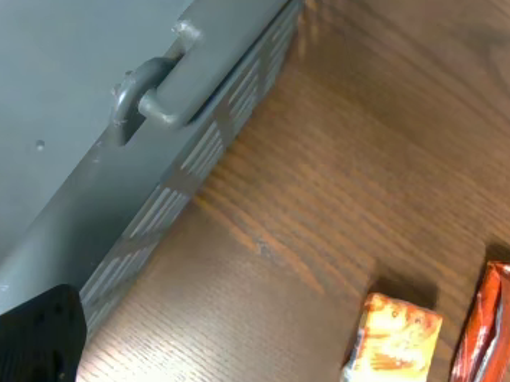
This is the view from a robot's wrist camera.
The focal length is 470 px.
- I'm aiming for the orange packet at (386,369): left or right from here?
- right
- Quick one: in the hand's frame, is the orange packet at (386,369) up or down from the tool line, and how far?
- down: 0.207 m
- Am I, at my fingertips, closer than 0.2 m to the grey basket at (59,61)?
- no
